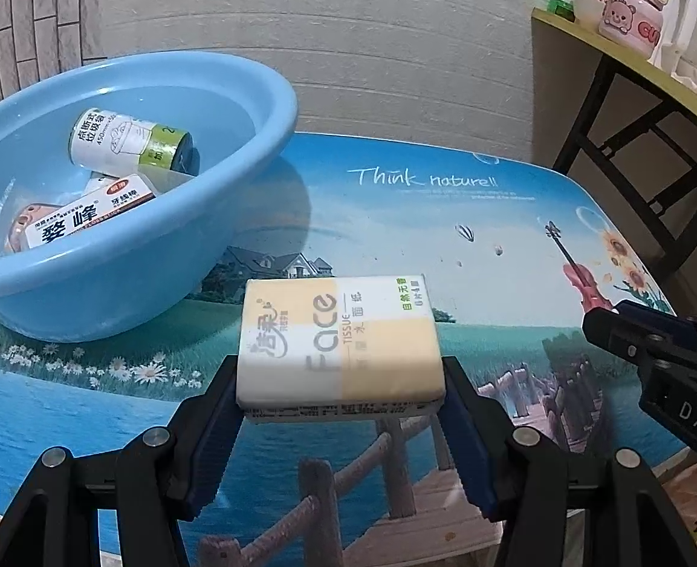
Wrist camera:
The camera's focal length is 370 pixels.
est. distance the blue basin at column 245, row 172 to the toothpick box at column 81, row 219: 93 millimeters
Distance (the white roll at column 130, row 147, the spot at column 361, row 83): 613 millimeters
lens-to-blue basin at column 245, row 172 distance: 124 millimeters
